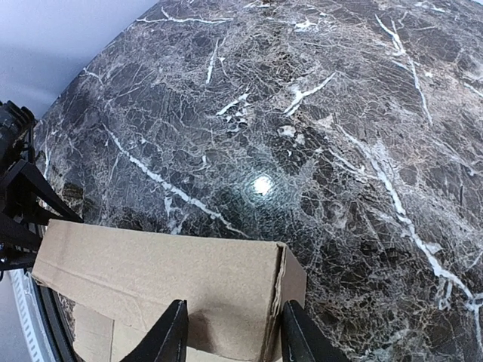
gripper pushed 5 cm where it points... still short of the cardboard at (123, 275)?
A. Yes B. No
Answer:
B. No
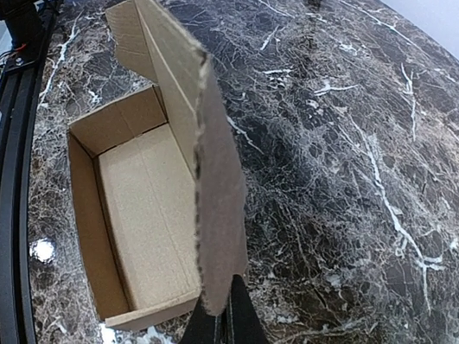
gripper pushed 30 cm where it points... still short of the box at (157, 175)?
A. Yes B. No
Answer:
B. No
